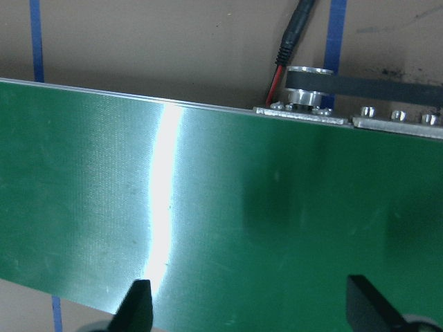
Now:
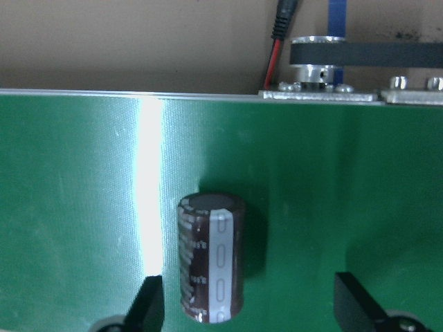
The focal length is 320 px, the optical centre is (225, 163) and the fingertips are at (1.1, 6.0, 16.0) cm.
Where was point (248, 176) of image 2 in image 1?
[240, 176]
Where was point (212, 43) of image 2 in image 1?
[225, 63]
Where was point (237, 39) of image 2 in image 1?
[247, 62]
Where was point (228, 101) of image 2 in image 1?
[228, 113]
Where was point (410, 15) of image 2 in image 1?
[396, 56]
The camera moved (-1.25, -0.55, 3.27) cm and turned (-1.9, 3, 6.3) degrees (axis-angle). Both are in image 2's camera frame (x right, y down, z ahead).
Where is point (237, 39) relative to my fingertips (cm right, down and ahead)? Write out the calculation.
Match in image 1: (247, 62)
Lens distortion: small
Without the rotation = (247, 62) rotated by (1.9, -3, -6.3) degrees = (218, 49)
Disparity in x = 218 - 237 = -19 px
Pixels from centre = 218 - 225 = -7 px
Depth = (focal length × move right - pixels from centre × move ahead) / disparity = (320 × (-1.25) - (-7) × 3.27) / (-19) = (-400 - (-22.89)) / (-19) = -377.11 / (-19) = 19.8 cm
Right of the camera = (x - centre x) × depth / focal length = (237 - 225) × 19.8 / 320 = 0.7 cm
Down from the camera = (y - centre y) × depth / focal length = (39 - 163) × 19.8 / 320 = -7.7 cm
Offset = (right, down, depth) - fingertips = (0.7, -7.7, 19.8) - (1.1, 6.0, 16.0) = (-0.4, -13.7, 3.8) cm
If I closed now, would that point be between the fingertips? no
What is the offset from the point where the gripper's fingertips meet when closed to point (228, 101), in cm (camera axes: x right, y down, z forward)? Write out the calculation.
Match in image 1: (228, 113)
Lens distortion: small
Without the rotation = (228, 113) rotated by (1.9, -3, -6.3) degrees = (205, 103)
Disparity in x = 205 - 228 = -23 px
Pixels from centre = 205 - 225 = -20 px
Depth = (focal length × move right - pixels from centre × move ahead) / disparity = (320 × (-1.25) - (-20) × 3.27) / (-23) = (-400 - (-65.4)) / (-23) = -334.6 / (-23) = 14.5 cm
Right of the camera = (x - centre x) × depth / focal length = (228 - 225) × 14.5 / 320 = 0.1 cm
Down from the camera = (y - centre y) × depth / focal length = (101 - 163) × 14.5 / 320 = -2.8 cm
Offset = (right, down, depth) - fingertips = (0.1, -2.8, 14.5) - (1.1, 6.0, 16.0) = (-1.0, -8.8, -1.5) cm
If I closed now, would that point be between the fingertips? no
